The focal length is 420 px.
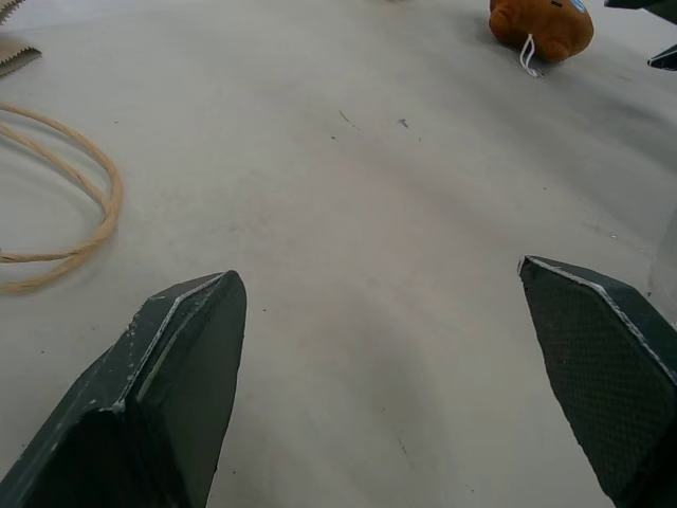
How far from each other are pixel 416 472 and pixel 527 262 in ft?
0.226

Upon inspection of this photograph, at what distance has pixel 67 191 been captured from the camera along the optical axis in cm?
15.4

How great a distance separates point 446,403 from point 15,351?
0.128 meters

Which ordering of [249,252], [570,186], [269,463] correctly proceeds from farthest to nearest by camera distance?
1. [570,186]
2. [249,252]
3. [269,463]

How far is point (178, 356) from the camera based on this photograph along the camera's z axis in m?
0.063

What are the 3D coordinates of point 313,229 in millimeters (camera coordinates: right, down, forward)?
(-10, -12, 174)

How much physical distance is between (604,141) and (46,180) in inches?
13.02

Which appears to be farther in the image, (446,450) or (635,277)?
(635,277)

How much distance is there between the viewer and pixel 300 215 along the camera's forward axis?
17.8 centimetres

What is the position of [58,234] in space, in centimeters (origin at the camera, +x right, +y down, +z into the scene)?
(-9.5, -0.8, 14.2)

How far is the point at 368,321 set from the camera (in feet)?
0.493

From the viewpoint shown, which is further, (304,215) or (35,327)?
(304,215)

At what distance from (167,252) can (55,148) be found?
0.068 meters

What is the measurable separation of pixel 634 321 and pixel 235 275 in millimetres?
74

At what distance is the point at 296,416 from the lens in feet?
0.404

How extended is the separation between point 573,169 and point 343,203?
164 mm

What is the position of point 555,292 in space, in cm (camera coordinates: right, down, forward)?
(4.4, 0.7, 8.4)

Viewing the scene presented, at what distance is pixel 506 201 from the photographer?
0.220 meters

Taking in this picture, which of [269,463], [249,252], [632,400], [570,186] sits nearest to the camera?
[632,400]

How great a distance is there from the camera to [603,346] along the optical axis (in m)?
0.069

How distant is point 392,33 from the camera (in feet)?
1.065

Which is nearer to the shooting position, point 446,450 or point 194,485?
point 194,485

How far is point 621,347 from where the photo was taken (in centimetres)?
6.5
